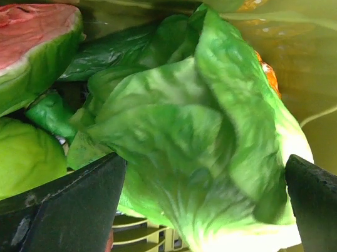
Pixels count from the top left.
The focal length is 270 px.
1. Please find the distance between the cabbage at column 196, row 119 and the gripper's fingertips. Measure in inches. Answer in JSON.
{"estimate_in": 1.5}
